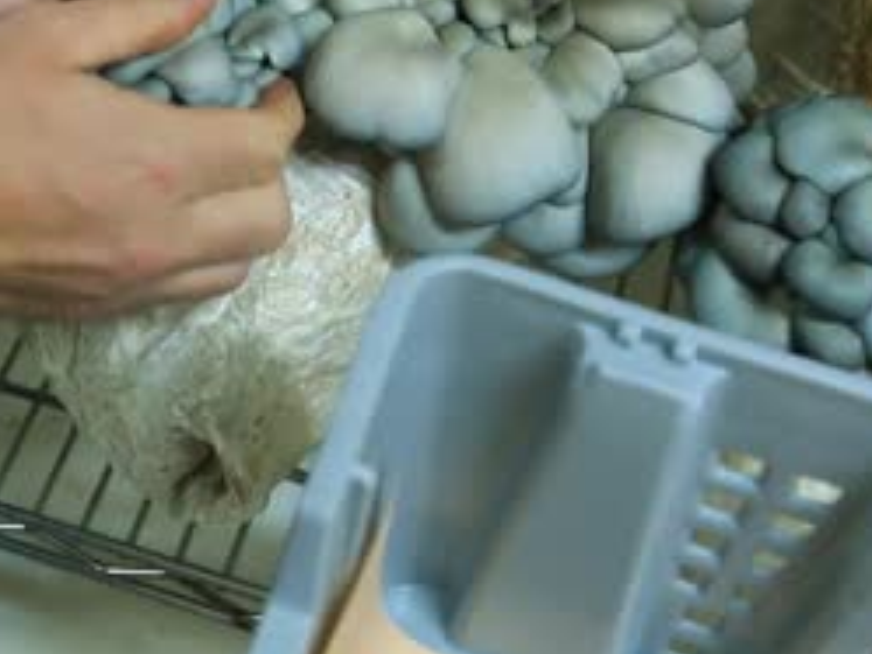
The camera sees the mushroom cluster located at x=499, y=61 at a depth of 0.764 m.
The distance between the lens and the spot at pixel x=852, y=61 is 0.848 m.
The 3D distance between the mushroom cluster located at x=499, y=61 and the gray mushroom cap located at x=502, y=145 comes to 0.035 m.
